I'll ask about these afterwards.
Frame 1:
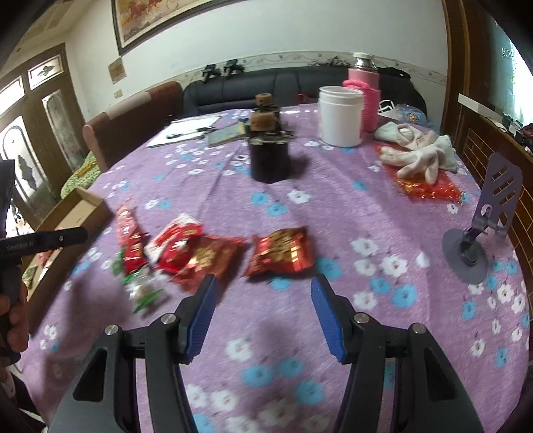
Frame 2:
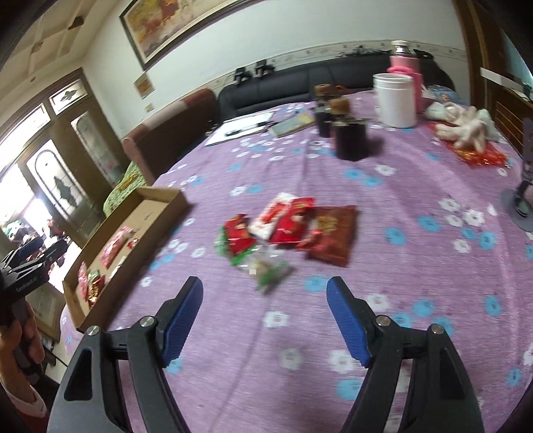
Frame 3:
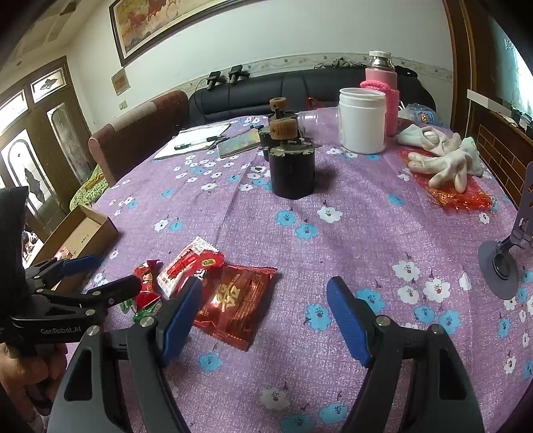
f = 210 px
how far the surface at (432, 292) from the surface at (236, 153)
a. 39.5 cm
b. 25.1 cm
a

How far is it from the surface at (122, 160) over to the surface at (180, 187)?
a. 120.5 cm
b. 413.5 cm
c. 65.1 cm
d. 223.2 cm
a

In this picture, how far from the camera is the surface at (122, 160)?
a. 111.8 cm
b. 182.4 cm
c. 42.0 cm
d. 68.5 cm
a

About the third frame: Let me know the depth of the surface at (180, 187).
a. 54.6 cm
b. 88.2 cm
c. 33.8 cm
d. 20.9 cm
c

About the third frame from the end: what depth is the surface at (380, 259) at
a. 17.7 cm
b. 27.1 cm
a

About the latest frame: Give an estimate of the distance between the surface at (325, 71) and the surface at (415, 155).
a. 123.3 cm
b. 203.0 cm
a

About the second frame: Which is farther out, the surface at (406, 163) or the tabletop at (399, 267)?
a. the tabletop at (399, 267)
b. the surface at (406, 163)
b

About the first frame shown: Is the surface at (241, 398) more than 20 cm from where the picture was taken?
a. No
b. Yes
a

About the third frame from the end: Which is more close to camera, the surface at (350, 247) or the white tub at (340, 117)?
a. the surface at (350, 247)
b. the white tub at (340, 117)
a

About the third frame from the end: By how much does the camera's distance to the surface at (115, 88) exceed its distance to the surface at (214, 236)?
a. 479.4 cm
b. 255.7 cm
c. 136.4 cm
c

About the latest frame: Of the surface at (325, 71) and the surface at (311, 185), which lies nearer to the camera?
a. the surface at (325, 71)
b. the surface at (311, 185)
b

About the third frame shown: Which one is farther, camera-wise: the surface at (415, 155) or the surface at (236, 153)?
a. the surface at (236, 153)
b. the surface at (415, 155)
a

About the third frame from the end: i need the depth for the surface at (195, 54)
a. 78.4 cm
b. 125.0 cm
b

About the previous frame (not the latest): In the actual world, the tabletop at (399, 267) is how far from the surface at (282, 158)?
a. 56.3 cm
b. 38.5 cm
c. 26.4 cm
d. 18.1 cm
c

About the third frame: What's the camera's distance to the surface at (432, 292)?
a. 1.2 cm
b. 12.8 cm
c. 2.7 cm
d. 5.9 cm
b

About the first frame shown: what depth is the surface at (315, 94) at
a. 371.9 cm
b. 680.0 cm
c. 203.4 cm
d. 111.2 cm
d

